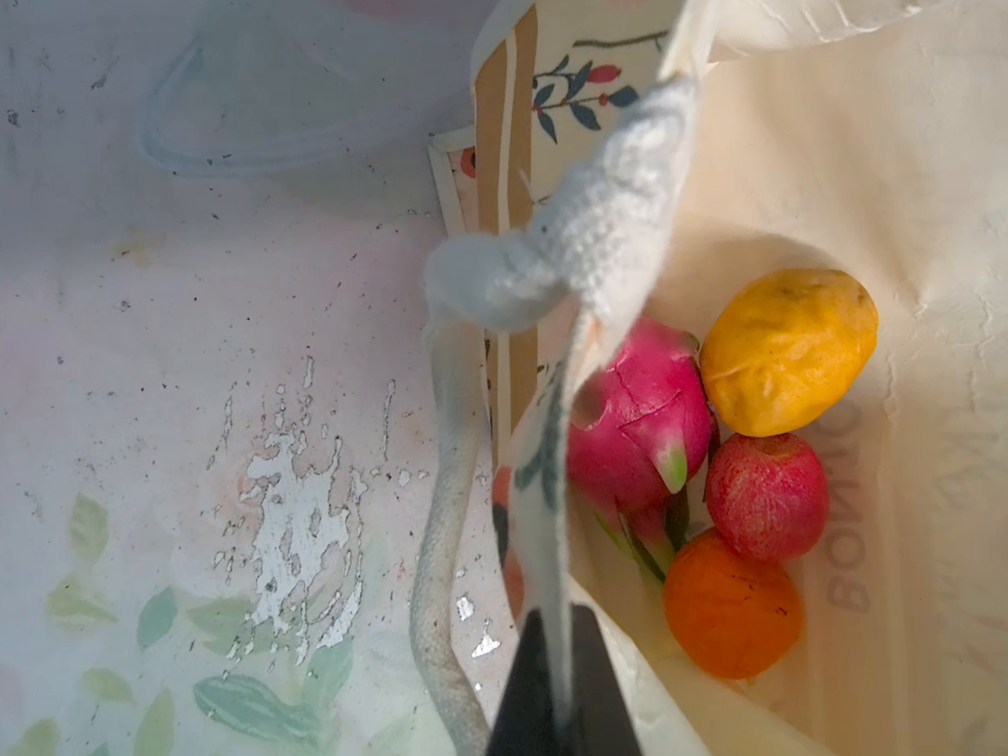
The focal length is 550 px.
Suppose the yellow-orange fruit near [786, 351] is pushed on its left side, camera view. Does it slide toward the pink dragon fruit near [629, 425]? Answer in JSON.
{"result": "no"}
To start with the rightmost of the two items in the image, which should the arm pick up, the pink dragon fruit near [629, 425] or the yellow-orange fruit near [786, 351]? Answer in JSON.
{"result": "the yellow-orange fruit"}
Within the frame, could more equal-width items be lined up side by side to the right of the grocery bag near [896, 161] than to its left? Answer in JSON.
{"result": "no"}
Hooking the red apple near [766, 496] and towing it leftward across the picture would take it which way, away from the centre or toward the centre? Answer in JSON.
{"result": "toward the centre"}
